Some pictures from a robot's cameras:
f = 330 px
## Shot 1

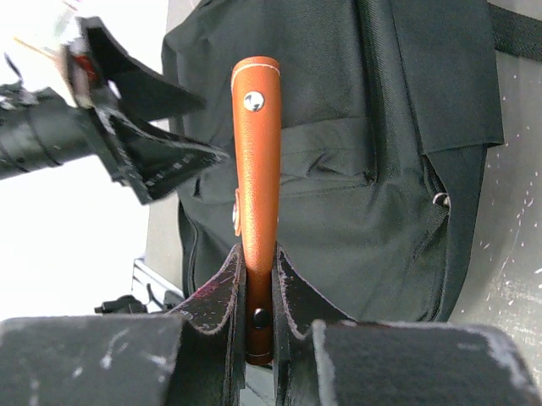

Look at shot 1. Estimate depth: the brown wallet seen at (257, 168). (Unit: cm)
11.1 centimeters
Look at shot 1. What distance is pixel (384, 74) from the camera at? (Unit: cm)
21.6 centimeters
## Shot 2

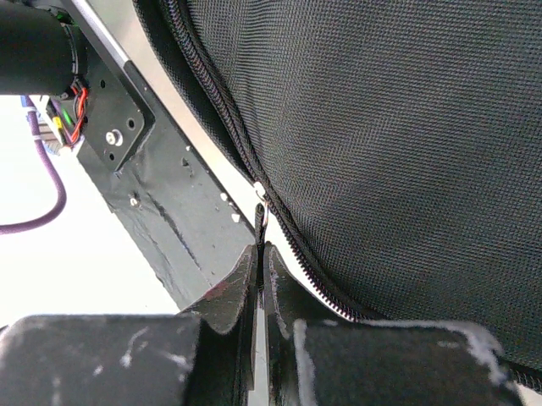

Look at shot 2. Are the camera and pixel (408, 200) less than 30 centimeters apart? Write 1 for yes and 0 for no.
1
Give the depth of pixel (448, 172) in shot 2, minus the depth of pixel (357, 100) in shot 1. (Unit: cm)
-10.0 centimeters
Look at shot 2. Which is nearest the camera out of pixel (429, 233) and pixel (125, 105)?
pixel (429, 233)
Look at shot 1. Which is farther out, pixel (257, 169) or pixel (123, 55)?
pixel (123, 55)
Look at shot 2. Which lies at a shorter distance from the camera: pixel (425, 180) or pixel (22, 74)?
pixel (425, 180)
